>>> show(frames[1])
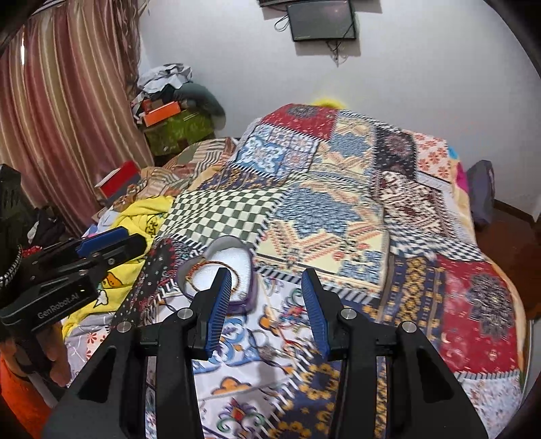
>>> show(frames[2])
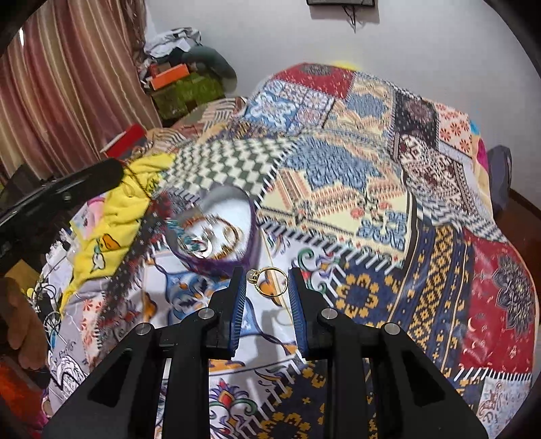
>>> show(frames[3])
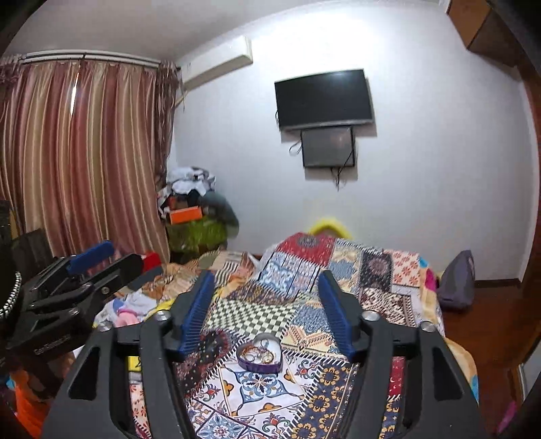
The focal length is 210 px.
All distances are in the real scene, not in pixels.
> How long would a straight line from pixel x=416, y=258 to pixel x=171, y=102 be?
2654 mm
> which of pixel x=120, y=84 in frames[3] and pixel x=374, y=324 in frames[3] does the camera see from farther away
Pixel x=120, y=84 in frames[3]
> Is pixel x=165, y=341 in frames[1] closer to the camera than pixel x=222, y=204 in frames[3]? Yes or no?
Yes
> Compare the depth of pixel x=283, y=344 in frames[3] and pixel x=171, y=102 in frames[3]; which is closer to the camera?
Pixel x=283, y=344 in frames[3]
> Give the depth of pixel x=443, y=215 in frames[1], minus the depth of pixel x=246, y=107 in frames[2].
-135 mm
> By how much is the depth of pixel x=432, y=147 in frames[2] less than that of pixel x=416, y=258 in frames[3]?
352 mm
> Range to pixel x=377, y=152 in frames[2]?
313 mm
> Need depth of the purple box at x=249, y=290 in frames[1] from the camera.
219 mm
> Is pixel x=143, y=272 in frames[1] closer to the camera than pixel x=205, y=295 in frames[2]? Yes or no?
No
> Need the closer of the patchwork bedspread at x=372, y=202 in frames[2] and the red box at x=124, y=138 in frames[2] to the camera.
The patchwork bedspread
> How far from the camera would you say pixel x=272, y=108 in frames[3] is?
1582 mm
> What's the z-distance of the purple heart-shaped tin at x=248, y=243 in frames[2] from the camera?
188 mm
